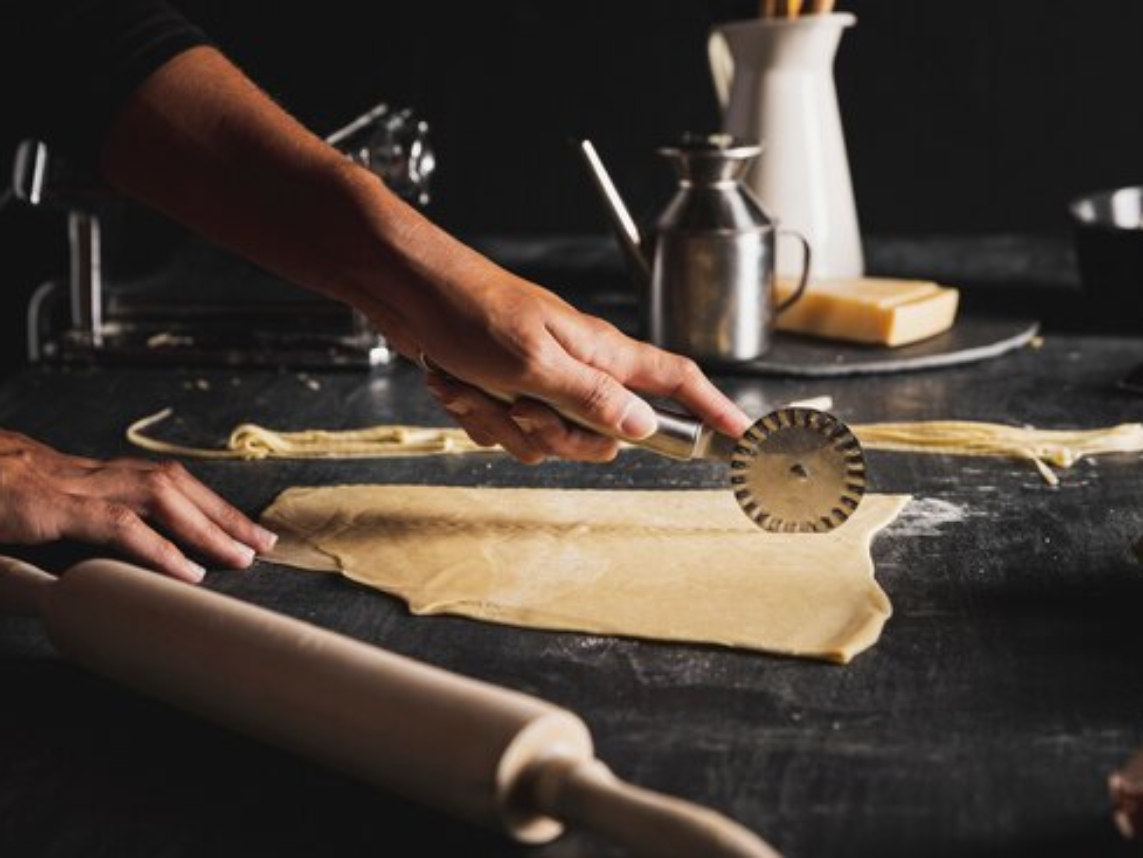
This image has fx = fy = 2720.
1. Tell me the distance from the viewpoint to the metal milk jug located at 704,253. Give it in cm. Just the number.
168.9
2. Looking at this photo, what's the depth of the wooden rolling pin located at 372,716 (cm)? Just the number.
113.9
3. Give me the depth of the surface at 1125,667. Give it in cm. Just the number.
125.3
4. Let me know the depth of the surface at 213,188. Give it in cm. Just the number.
148.6
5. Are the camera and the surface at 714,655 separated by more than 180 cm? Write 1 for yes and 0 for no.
0
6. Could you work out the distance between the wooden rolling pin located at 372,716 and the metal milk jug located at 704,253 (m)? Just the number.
0.620
